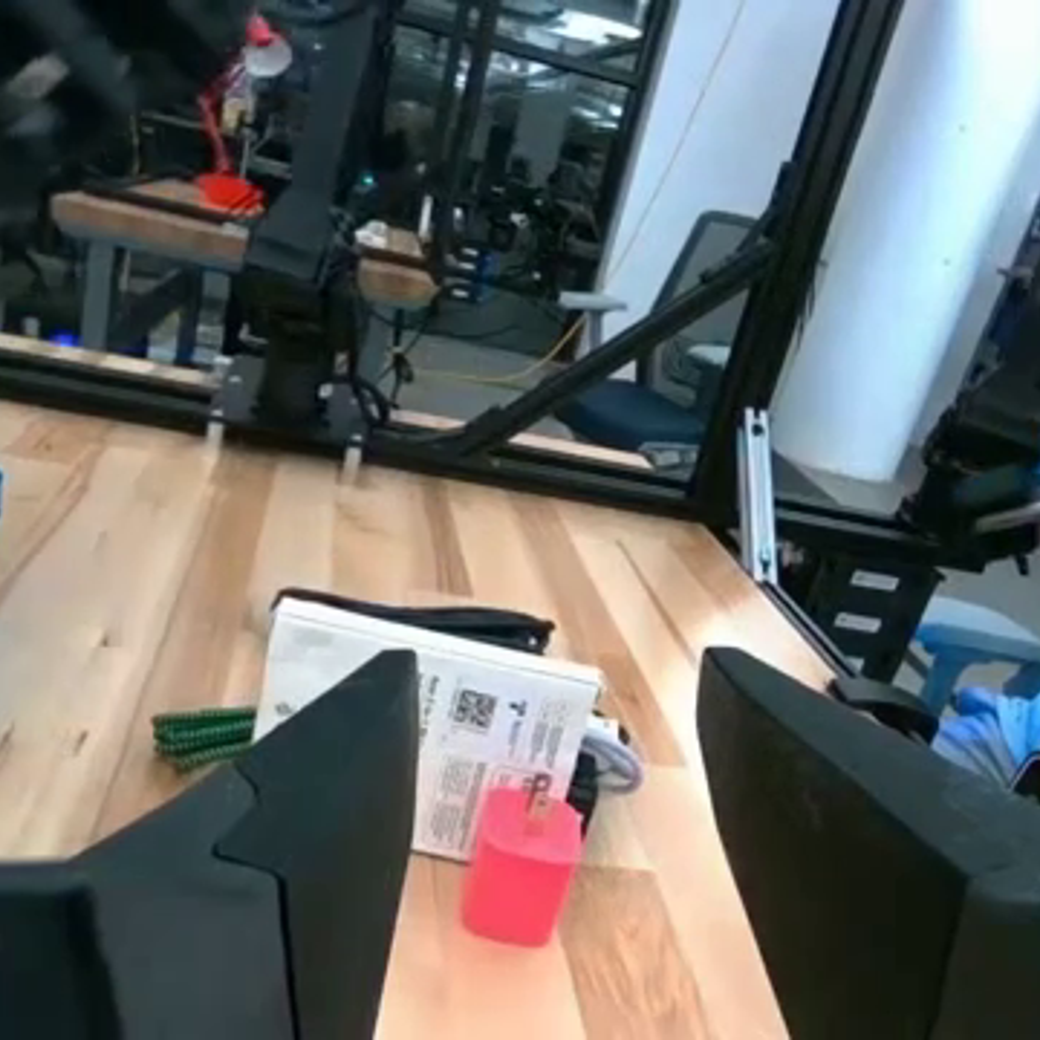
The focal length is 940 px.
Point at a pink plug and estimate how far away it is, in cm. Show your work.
Position in the image: (524, 853)
Edges: (507, 939), (542, 776)
Size in pixels = √((542 - 507)² + (939 - 776)²) = 167 px
Actual size ≈ 5.6 cm
Depth = focal length × actual size / size in pixels = 940 × 5.6 / 167 = 31.5 cm
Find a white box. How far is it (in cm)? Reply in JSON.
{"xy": [507, 697], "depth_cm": 33.3}
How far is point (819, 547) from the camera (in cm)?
84.6
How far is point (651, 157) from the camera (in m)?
4.45
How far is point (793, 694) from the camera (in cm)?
9.0
